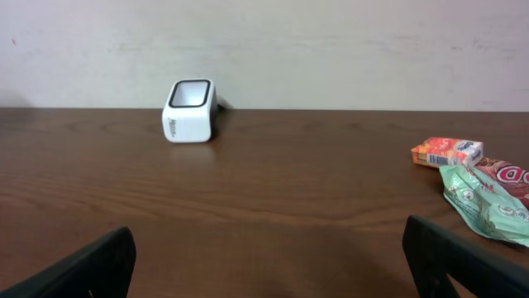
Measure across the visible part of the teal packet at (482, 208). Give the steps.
True size ≈ 5.5 cm
Opposite edges: (469, 226), (501, 186)
Size in the image = √((501 − 469)² + (226 − 186)²) = 51 px
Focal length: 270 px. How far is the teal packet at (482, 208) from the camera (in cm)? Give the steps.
Depth = focal length × true size ÷ size in the image = 270 × 5.5 ÷ 51 = 29.1 cm
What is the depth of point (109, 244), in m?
0.081
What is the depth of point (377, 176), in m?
0.387
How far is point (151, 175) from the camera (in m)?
0.420
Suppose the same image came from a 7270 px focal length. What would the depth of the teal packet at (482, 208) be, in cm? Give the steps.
Depth = focal length × true size ÷ size in the image = 7270 × 5.5 ÷ 51 = 784.0 cm
